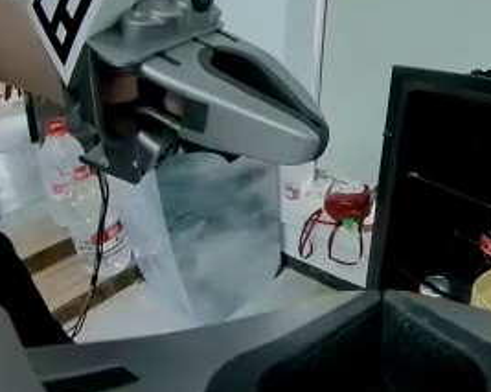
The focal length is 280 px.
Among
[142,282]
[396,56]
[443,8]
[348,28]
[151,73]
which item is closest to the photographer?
[151,73]

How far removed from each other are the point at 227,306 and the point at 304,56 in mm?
1136

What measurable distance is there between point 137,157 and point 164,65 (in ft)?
0.29

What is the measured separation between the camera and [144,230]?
4.016 feet

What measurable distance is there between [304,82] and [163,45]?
1.13 meters

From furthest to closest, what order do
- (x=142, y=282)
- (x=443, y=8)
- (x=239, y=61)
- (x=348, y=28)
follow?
1. (x=142, y=282)
2. (x=348, y=28)
3. (x=443, y=8)
4. (x=239, y=61)

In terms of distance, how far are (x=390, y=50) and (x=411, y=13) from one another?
0.17 meters

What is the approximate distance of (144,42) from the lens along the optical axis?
15.6 cm

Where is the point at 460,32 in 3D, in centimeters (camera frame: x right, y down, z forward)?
(68.3, -57.7, 65.3)

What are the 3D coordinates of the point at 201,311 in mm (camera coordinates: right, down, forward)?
(-197, 461, 1192)

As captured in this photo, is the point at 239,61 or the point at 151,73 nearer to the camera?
the point at 151,73

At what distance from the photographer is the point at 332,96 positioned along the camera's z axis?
3.871ft

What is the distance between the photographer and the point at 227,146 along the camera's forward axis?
17.0 cm

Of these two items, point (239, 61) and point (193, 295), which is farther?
point (193, 295)

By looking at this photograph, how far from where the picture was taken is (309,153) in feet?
0.52

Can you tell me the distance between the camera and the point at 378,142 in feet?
3.53

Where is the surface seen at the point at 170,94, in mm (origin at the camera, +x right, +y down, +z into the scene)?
(-44, -54, 161)

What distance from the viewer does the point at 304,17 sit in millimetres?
1035

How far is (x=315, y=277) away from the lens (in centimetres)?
139.6

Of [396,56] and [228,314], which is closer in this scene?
[396,56]

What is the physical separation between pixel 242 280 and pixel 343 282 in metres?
0.46

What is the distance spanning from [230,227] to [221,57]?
1.01 metres

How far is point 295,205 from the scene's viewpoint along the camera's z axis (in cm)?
132.5
